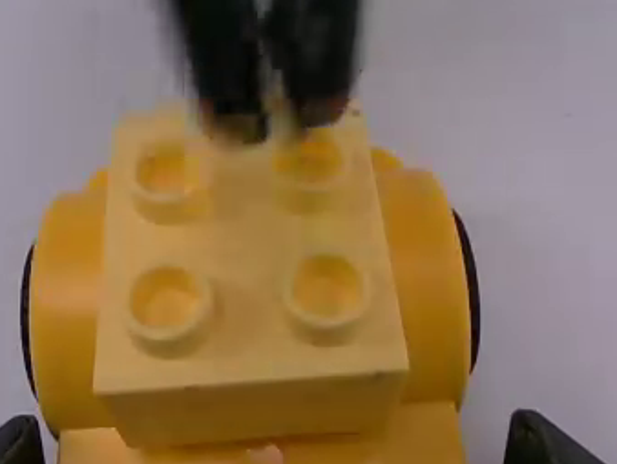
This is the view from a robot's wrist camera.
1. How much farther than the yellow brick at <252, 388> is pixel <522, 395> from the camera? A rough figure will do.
About 41 mm.
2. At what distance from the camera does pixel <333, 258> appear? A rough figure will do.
About 77 mm.
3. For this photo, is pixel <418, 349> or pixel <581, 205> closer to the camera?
Pixel <418, 349>.
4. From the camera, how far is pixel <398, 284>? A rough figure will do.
About 89 mm.
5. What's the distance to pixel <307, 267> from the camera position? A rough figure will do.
About 77 mm.
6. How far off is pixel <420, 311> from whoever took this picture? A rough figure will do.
About 90 mm.
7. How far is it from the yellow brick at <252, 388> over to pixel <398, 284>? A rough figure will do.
About 24 mm.
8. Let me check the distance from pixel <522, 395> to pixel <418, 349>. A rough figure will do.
About 35 mm.
